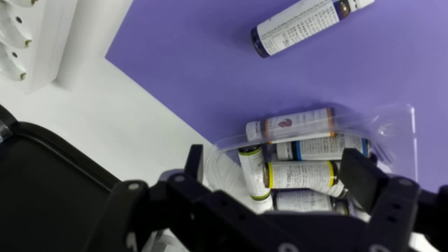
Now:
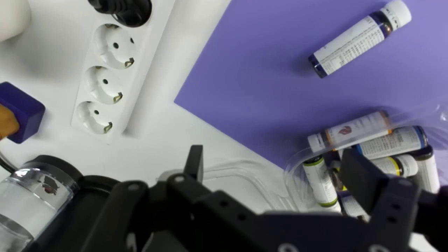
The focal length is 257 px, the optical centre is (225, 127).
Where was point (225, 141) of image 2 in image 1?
[162, 111]
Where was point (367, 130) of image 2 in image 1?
[309, 127]
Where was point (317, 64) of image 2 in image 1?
[258, 40]
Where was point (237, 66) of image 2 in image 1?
[173, 26]
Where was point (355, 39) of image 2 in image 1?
[303, 15]
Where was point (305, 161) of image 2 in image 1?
[238, 149]
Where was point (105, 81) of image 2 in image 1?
[18, 19]
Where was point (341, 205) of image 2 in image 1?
[274, 200]
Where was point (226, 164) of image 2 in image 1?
[164, 136]
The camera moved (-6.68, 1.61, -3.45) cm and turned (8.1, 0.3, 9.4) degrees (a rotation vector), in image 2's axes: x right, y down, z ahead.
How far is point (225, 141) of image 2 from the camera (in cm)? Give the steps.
In image 1: (162, 111)
Lens distortion: small
Corrected for the turn = (162, 111) rotated by (-8.1, -0.3, -9.4) degrees = (162, 158)
Disparity in x = 162 - 225 = -63 px
Pixels from centre = 162 - 225 = -63 px
Depth = (focal length · move right - pixels from centre · move ahead) / disparity = (257 · (-6.68) - (-63) · (-3.45)) / (-63) = (-1716.76 - 217.35) / (-63) = -1934.11 / (-63) = 30.7 cm
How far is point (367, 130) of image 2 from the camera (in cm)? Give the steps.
In image 1: (309, 127)
Lens distortion: small
Corrected for the turn = (309, 127) rotated by (-8.1, -0.3, -9.4) degrees = (310, 150)
Disparity in x = 310 - 367 = -57 px
Pixels from centre = 310 - 225 = 85 px
Depth = (focal length · move right - pixels from centre · move ahead) / disparity = (257 · (-6.68) - 85 · (-3.45)) / (-57) = (-1716.76 - (-293.25)) / (-57) = -1423.51 / (-57) = 25.0 cm
